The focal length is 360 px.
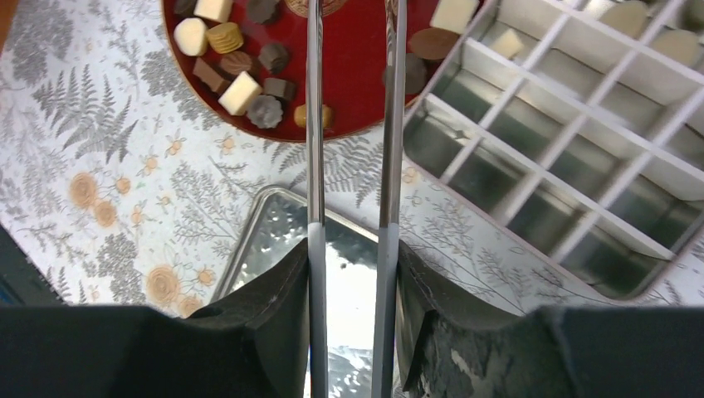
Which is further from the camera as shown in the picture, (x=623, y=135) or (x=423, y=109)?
(x=423, y=109)

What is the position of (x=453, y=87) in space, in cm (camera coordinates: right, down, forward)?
(7.9, -9.3, 28.7)

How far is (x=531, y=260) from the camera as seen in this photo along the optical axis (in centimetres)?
27.6

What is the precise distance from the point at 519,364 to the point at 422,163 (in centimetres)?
26.4

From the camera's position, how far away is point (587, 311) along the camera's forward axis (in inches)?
1.35

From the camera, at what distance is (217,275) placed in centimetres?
35.1

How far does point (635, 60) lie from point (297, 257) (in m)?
0.243

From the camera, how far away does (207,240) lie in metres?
0.353

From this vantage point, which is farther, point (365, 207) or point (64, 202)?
point (64, 202)

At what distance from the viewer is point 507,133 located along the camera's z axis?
0.909ft

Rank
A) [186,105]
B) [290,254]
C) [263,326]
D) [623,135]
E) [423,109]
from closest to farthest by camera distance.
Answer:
1. [263,326]
2. [290,254]
3. [623,135]
4. [423,109]
5. [186,105]

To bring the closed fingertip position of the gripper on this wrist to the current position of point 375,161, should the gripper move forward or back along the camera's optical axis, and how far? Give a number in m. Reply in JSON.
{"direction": "forward", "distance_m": 0.159}

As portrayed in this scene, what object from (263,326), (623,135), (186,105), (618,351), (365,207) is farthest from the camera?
(186,105)

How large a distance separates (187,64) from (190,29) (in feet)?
0.107

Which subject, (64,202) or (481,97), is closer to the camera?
(481,97)

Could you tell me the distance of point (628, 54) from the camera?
216 mm

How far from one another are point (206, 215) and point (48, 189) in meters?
0.216

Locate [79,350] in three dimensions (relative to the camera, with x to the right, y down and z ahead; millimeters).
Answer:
(-25, 13, 32)

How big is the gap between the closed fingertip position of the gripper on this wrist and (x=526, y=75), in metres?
0.170

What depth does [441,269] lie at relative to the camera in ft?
0.966

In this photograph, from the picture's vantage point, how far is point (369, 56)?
1.002 feet

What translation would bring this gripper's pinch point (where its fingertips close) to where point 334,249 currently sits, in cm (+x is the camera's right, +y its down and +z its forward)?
(-1.7, 2.3, 16.6)

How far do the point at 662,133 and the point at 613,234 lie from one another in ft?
0.232

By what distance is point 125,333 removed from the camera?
3.3 centimetres

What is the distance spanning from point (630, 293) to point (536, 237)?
0.070m

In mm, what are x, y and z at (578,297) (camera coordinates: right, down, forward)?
(168, 71, 268)

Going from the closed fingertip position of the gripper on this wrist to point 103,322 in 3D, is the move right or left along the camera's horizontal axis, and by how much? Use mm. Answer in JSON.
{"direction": "left", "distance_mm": 23}
